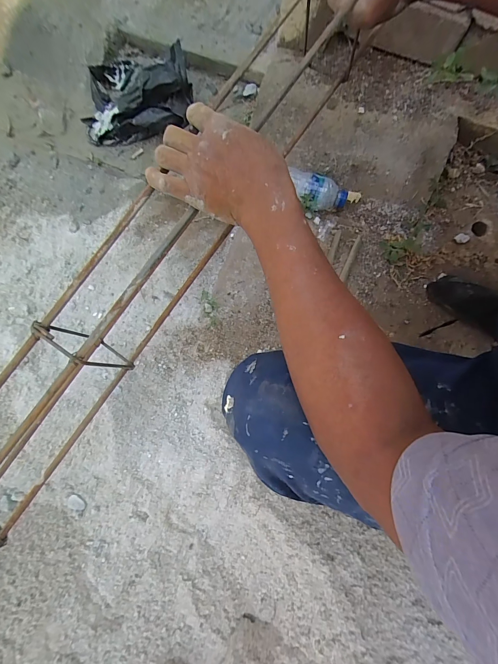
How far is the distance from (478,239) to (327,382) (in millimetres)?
605

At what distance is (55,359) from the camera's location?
22.53 inches

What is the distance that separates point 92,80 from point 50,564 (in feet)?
2.99

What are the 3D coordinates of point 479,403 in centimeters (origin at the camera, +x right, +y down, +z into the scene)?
(22.1, 6.8, 29.5)

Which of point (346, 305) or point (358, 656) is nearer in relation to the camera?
point (346, 305)

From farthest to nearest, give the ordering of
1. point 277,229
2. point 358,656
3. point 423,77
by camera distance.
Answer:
point 423,77
point 358,656
point 277,229

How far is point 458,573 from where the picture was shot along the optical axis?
0.435 feet

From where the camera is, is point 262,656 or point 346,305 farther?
point 262,656

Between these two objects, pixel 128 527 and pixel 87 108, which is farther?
pixel 87 108

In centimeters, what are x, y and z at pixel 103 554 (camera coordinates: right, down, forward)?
(-23.5, 35.9, 49.9)

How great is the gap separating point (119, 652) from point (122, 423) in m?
0.31

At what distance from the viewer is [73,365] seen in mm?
301

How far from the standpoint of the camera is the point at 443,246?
614 millimetres

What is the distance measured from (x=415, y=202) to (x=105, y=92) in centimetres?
70.1

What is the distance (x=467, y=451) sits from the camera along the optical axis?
159mm

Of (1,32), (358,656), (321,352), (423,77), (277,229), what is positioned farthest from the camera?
(1,32)

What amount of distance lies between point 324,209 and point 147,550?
68.8 cm

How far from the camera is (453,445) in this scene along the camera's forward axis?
0.17 m

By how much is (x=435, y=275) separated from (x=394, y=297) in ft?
0.31

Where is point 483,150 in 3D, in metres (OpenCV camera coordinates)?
(0.467, -0.363, 0.615)

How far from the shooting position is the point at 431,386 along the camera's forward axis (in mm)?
295

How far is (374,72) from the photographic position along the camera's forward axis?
59.9 centimetres

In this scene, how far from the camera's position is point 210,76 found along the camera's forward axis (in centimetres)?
69.2
